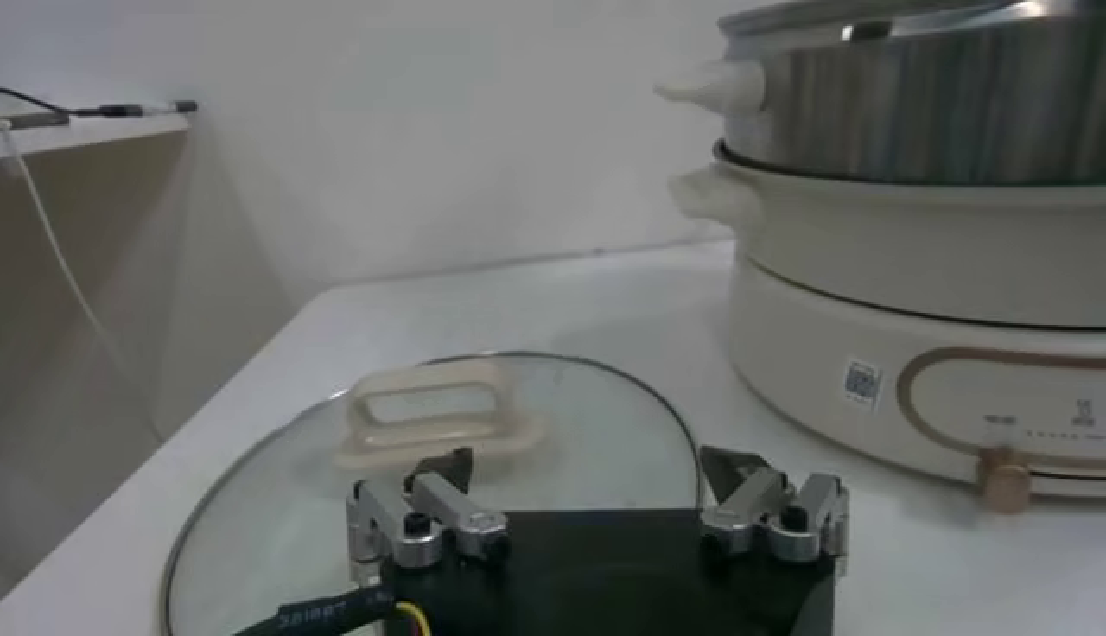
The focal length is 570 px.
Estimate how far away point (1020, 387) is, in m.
0.231
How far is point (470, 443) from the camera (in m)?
0.302
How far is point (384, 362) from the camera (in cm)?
47.3
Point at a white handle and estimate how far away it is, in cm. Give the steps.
Position in the image: (719, 85)
Opposite edges: (654, 88), (764, 88)
Size in the image = 764 - 654 = 110 px
Real size ≈ 5.6 cm
Distance from the camera = focal length × real size / size in the image = 570 × 5.6 / 110 = 29.0 cm
